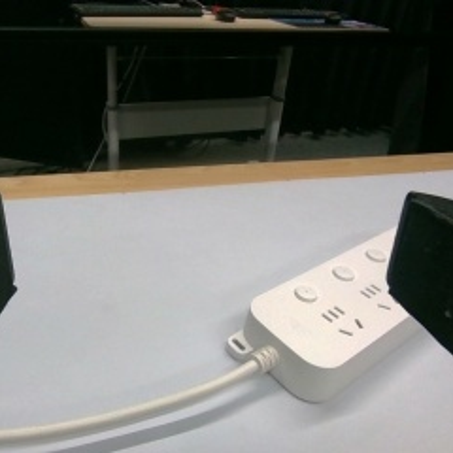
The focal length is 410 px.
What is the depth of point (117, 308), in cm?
31.0
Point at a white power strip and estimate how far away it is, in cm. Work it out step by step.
Position in the image: (329, 318)
Edge pixels: (304, 275), (355, 378)
Apparent size = √((355 - 304)² + (378 - 275)²) = 115 px
Physical size ≈ 7.7 cm
Depth = focal length · physical size / apparent size = 410 · 7.7 / 115 = 27.5 cm
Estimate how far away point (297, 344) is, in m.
0.245
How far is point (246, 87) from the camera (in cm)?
232.6
